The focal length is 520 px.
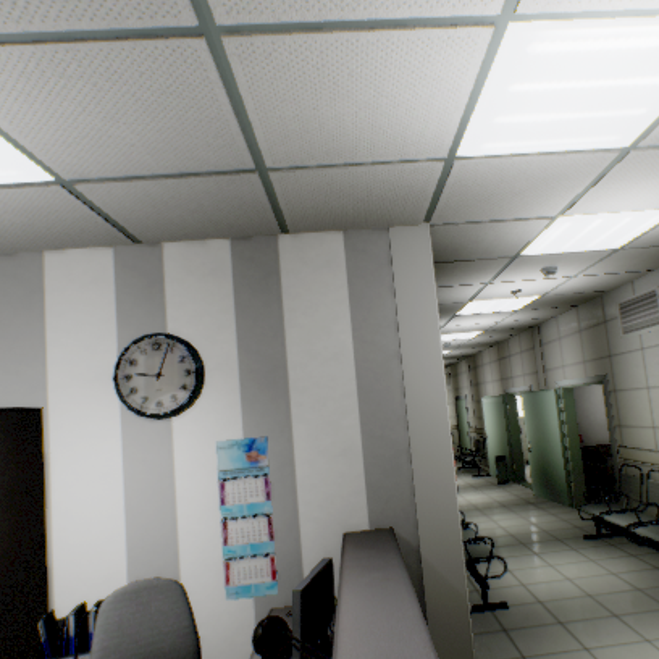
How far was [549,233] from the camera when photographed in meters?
4.09

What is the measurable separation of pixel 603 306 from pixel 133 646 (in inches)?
266

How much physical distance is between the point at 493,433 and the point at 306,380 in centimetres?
1005

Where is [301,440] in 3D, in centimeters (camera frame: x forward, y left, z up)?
(356, 18, -77)

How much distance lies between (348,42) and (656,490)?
610 cm

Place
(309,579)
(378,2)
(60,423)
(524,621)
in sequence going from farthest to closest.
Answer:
(524,621)
(60,423)
(309,579)
(378,2)

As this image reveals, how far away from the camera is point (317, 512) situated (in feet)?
11.4

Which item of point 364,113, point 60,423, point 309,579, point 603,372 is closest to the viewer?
point 364,113

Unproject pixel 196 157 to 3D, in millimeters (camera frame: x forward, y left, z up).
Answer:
(2644, 627, 824)

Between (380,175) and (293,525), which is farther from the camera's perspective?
(293,525)

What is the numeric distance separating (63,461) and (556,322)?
762 cm

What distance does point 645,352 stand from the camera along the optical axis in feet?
19.5

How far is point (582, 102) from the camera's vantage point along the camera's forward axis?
90.0 inches

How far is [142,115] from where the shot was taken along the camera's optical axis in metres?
2.29

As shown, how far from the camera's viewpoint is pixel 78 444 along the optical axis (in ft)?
11.9

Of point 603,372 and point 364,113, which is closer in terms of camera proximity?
point 364,113

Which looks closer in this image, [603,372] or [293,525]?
[293,525]

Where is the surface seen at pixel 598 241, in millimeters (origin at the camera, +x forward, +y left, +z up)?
(4391, -2396, 777)

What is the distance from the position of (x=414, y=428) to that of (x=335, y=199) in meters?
1.60

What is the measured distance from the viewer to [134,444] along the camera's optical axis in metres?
3.61

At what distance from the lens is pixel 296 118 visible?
234 cm

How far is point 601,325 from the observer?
7002 mm

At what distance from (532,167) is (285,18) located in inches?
68.0
